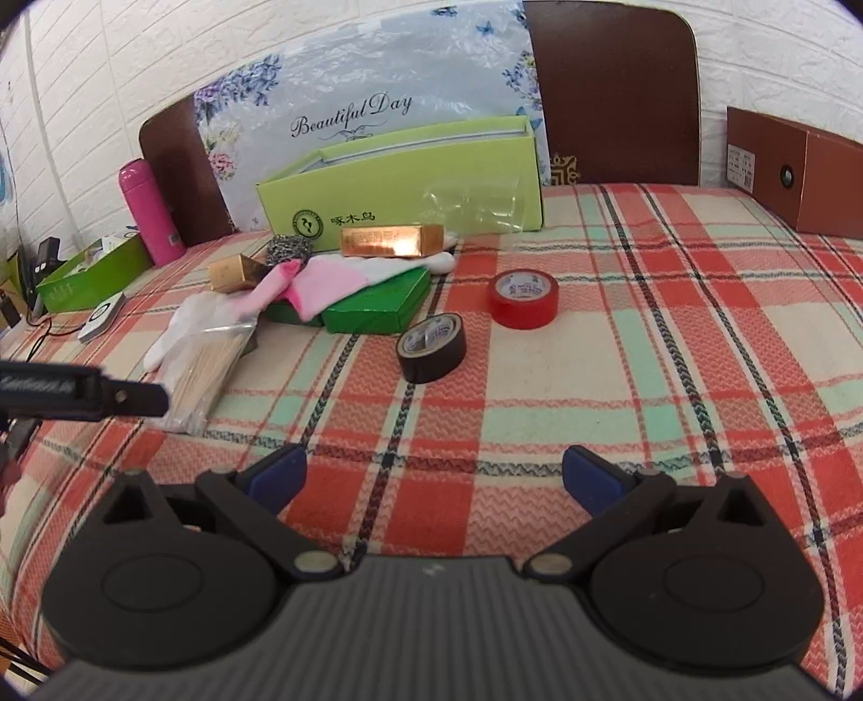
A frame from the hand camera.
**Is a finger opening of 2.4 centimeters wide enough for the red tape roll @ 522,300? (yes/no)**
no

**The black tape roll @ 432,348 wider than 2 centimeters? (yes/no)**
yes

